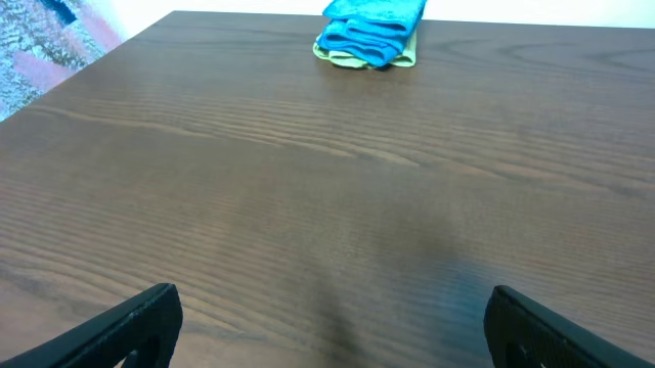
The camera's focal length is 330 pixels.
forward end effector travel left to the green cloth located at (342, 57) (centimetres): 39.5
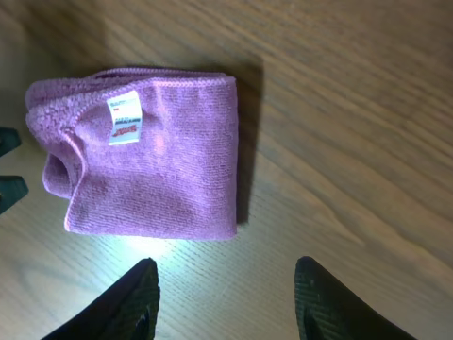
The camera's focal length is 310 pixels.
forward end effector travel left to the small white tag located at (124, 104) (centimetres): 12.9
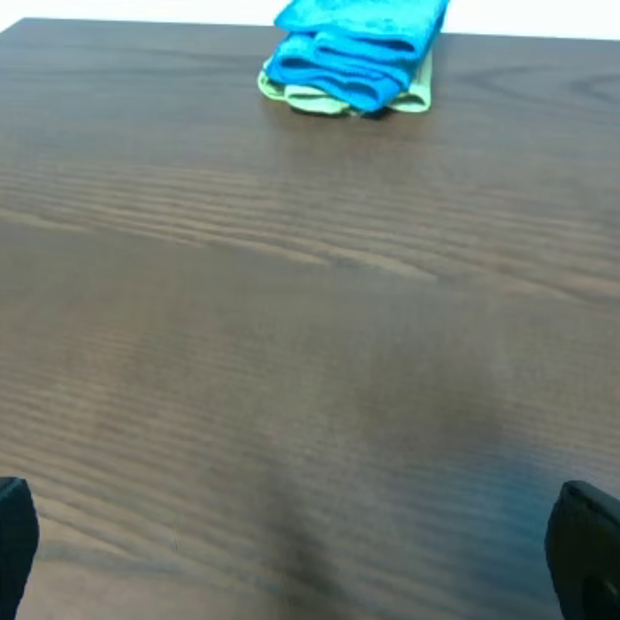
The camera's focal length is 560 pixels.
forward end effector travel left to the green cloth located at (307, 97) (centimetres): 39.5
